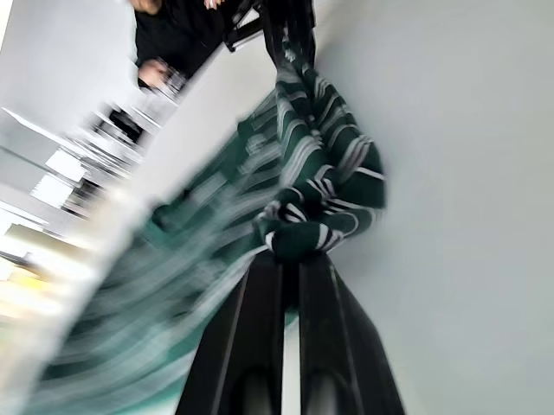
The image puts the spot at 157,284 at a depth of 22.6 cm.
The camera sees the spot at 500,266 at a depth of 9.1 cm.
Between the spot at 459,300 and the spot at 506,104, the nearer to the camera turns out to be the spot at 459,300.
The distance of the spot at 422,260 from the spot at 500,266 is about 2.5 cm.
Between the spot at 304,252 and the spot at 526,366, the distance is 7.3 cm.
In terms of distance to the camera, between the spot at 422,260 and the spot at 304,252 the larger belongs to the spot at 422,260.
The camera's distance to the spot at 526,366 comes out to 7.5 cm.
